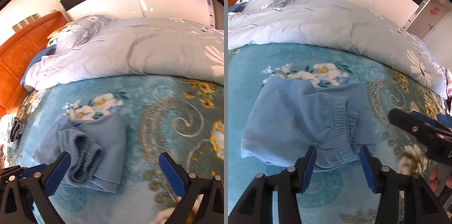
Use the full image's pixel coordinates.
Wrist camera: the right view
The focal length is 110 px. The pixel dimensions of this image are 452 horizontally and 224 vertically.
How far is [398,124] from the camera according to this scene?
0.109 m

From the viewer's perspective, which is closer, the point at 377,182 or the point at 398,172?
the point at 377,182

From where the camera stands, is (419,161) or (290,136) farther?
(419,161)

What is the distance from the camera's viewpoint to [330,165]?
14.9cm

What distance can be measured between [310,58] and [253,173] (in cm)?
32.0

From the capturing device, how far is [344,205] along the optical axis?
159mm

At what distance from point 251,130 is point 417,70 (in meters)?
0.566

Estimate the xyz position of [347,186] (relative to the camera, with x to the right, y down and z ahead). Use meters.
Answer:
(0.016, 0.146, 0.180)

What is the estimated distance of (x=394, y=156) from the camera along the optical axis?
233mm

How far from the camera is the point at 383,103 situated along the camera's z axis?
0.941 ft

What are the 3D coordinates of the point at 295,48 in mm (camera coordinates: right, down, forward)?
(-139, -204, 287)

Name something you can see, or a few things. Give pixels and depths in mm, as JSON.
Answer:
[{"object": "folded blue trousers", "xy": [301, 122], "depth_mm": 159}]

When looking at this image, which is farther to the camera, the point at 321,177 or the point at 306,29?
the point at 306,29

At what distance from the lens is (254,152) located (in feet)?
0.389

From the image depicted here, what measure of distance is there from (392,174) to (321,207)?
175 millimetres

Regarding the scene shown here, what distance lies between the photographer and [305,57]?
11.07 inches

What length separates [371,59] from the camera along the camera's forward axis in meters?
0.357

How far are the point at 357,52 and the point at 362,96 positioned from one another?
0.188 meters
